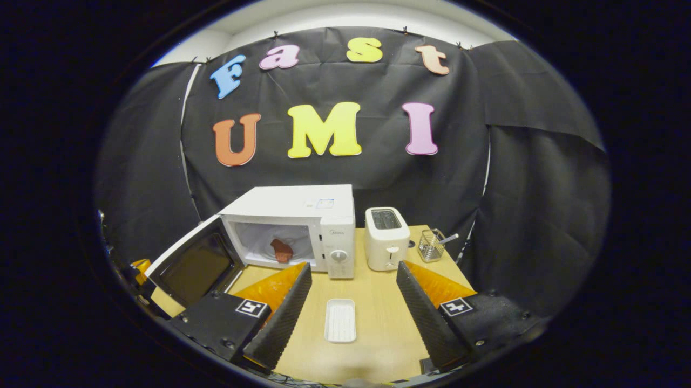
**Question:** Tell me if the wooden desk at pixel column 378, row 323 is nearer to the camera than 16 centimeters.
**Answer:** nope

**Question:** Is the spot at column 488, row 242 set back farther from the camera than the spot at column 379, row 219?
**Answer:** yep

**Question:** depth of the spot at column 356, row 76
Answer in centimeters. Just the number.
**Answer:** 68.2

